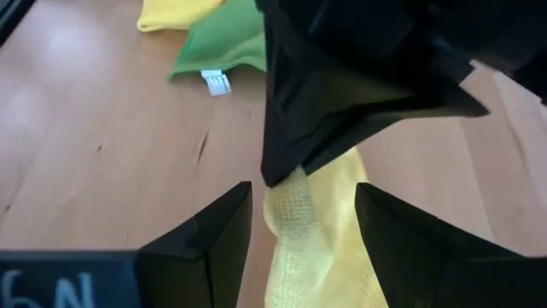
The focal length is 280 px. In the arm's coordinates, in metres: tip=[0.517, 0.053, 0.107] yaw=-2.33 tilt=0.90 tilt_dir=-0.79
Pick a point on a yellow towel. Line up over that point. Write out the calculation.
Yellow towel: pixel (308, 255)
Where the gripper would land: (296, 210)
Error right in the image ≈ 0.006 m
Error up in the image ≈ -0.015 m
Image right, in the arm's axes = (cos(yaw), sin(yaw)) = (cos(-2.33), sin(-2.33)) = (-0.688, -0.725)
Image up, in the arm's axes = (-sin(yaw), cos(yaw)) = (0.725, -0.688)
Move = error right × image right + error up × image up = 0.006 × (-0.688, -0.725) + (-0.015) × (0.725, -0.688) = (-0.015, 0.006) m
New position = tip + move = (0.517, 0.053) + (-0.015, 0.006) = (0.502, 0.059) m
Distance to move = √((-0.015)² + 0.006²) = 0.016 m
Lined up before the move (within 0.02 m)? 0.016 < 0.02, so yes
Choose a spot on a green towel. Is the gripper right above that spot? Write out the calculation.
Green towel: pixel (225, 44)
Where the gripper would land: (296, 210)
Error right in the image ≈ -0.053 m
Error up in the image ≈ 0.191 m
Image right, in the arm's axes = (cos(yaw), sin(yaw)) = (cos(-2.33), sin(-2.33)) = (-0.688, -0.725)
Image up, in the arm's axes = (-sin(yaw), cos(yaw)) = (0.725, -0.688)
Move = error right × image right + error up × image up = -0.053 × (-0.688, -0.725) + 0.191 × (0.725, -0.688) = (0.175, -0.093) m
New position = tip + move = (0.517, 0.053) + (0.175, -0.093) = (0.692, -0.040) m
Distance to move = √(0.175² + (-0.093)²) = 0.198 m
Lined up (within 0.02 m)? 0.198 ≥ 0.02, so no
